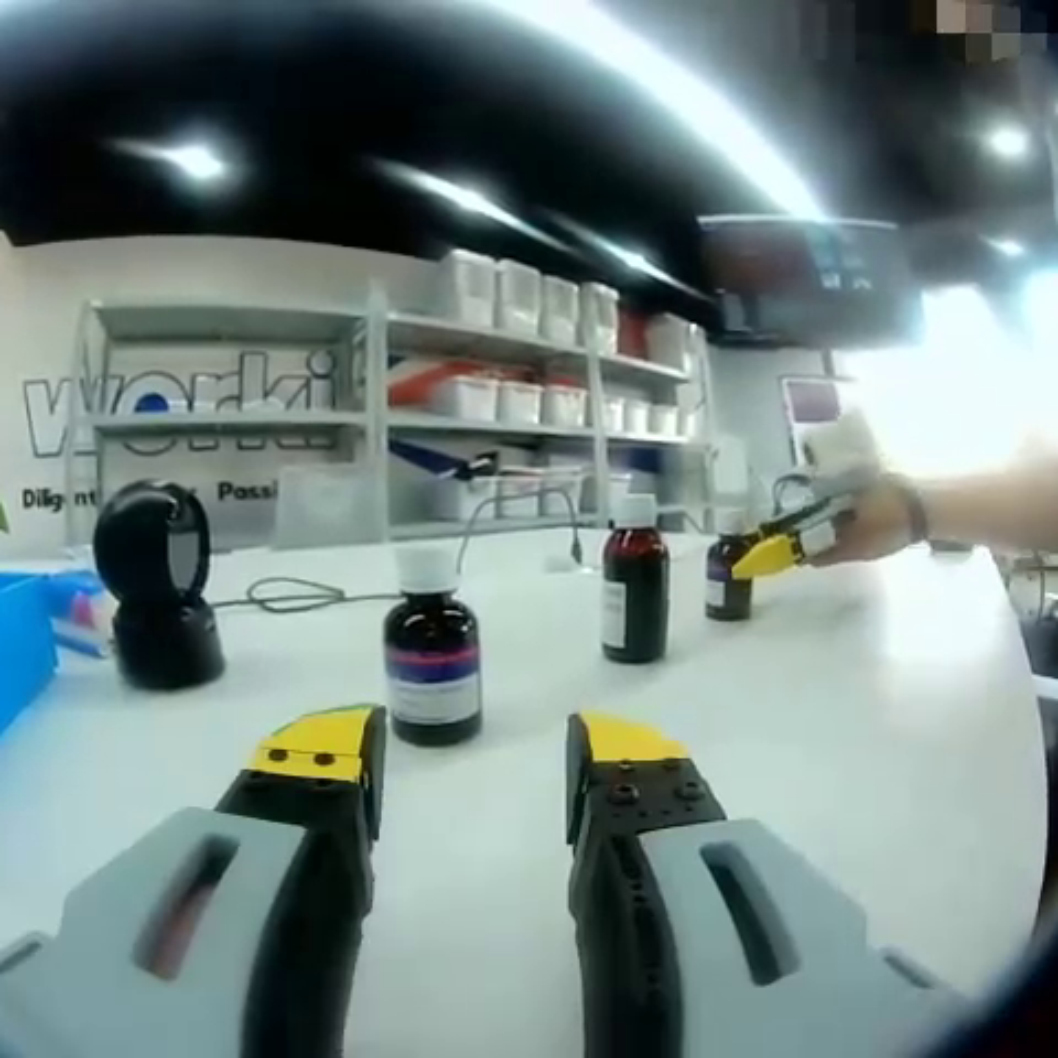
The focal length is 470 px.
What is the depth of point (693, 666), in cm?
27.8
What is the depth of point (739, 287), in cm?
88.5
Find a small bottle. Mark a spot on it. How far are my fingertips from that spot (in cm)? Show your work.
Where the fingertips would meet: at (454, 700), depth ≈ 12.4 cm
Small bottle: at (433, 629), depth ≈ 20.7 cm
Ahead = object depth − fingertip depth = 20.7 − 12.4 = 8.3 cm
Right of the fingertips ≈ -1.1 cm
Down from the fingertips ≈ -0.1 cm
Total distance = √(ahead² + right² + down²) = √(8.3² + (-1.1)² + (-0.1)²) = 8.4 cm
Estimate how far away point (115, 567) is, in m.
0.233
